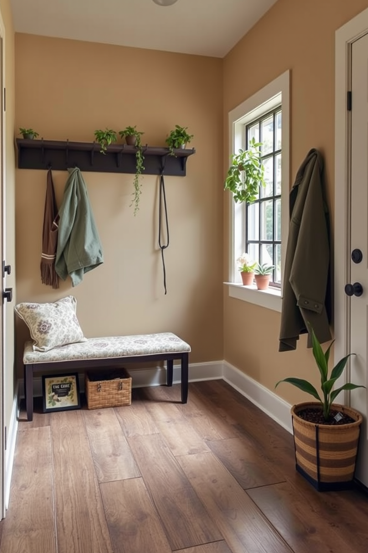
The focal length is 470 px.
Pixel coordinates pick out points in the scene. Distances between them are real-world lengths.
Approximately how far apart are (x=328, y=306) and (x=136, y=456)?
51.1 inches

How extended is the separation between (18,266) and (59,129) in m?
1.05

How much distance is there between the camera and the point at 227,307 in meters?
3.87

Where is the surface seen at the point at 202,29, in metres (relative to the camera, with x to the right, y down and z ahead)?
(0.13, -1.75, 3.34)

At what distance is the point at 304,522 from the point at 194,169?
8.84 ft

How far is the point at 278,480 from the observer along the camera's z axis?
2272mm

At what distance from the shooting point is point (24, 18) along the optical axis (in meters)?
3.17

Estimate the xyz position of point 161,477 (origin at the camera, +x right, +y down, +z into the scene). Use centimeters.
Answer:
(-11, 99, 233)

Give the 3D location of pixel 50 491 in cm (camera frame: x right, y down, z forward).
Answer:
(-62, 100, 219)

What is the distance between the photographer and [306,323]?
7.79 ft

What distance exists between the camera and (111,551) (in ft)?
5.80

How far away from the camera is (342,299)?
232 centimetres

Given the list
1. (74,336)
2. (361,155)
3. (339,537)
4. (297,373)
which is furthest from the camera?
(74,336)

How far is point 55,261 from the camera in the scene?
3.43m

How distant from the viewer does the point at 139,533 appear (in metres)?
1.87

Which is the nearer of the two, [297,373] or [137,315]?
[297,373]

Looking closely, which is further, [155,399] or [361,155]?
[155,399]

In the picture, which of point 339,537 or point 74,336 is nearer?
point 339,537

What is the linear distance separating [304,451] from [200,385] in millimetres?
1601

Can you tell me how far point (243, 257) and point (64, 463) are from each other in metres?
1.84

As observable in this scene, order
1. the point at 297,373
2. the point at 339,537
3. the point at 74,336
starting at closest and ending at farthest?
1. the point at 339,537
2. the point at 297,373
3. the point at 74,336

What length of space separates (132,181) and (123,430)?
6.07ft

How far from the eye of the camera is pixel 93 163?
354 cm
